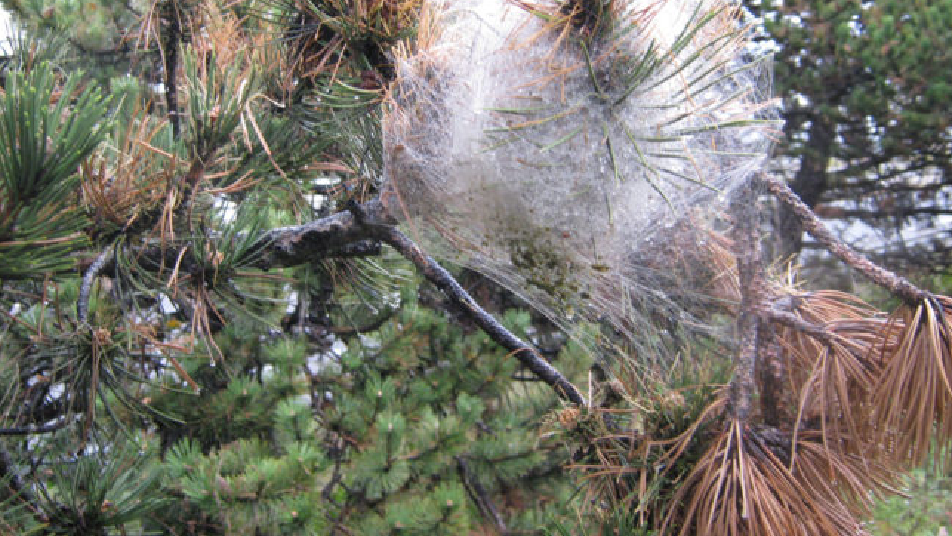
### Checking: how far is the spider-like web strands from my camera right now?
44.3 centimeters

